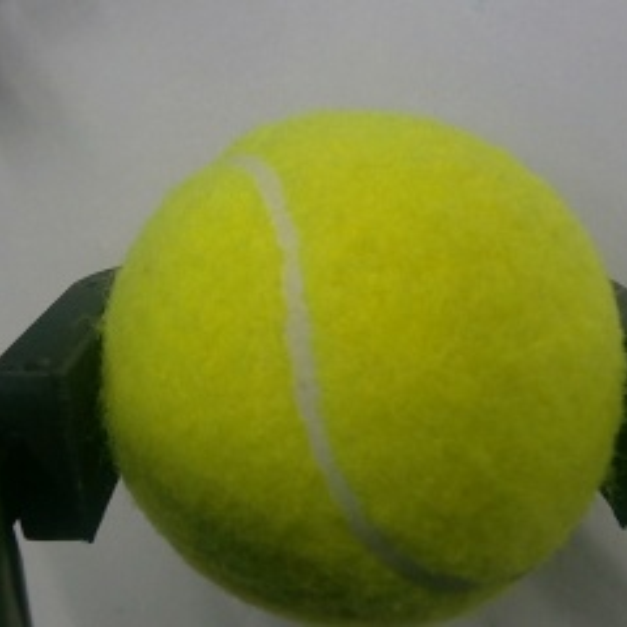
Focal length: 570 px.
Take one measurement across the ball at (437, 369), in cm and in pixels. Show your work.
Physical size ~ 6.5 cm
Edge pixels: (103, 369), (625, 369)
Size in the image = 625 - 103 = 522 px
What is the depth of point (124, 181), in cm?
19.4
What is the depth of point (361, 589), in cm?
6.1
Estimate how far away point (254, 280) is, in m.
0.059
